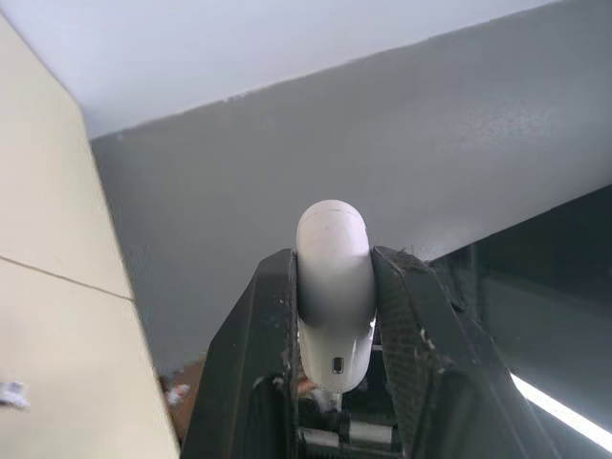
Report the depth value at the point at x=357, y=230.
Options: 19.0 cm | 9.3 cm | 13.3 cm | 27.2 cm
9.3 cm
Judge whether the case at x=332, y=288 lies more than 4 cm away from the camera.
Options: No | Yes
Yes
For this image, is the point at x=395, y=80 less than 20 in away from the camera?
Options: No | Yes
No
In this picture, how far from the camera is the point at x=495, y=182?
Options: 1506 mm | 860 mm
860 mm
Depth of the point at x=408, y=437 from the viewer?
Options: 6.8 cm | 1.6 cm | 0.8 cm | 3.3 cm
6.8 cm
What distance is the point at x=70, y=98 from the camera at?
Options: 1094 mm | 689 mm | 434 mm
689 mm
